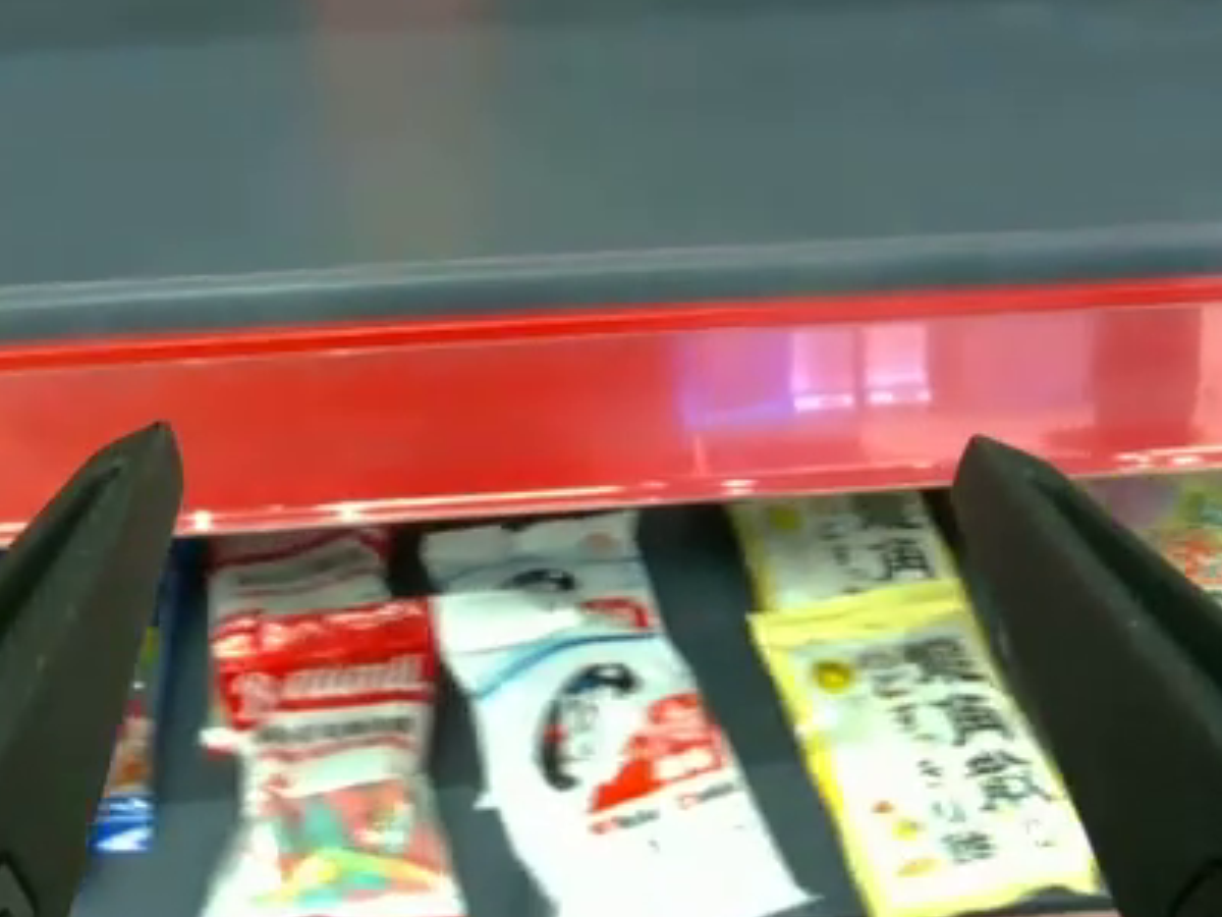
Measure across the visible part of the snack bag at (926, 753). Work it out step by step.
Physical span: about 17.4 cm
Endpoints: (863, 597), (988, 906)
Apparent span = sqrt((988 - 863)^2 + (906 - 597)^2) = 333 px
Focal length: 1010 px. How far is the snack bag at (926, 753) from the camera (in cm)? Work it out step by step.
Depth = focal length * physical span / apparent span = 1010 * 17.4 / 333 = 52.8 cm
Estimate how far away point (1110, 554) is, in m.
0.11
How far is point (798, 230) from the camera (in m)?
0.20
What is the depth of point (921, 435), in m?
0.20
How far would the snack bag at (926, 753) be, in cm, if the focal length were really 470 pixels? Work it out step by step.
Depth = focal length * physical span / apparent span = 470 * 17.4 / 333 = 24.6 cm
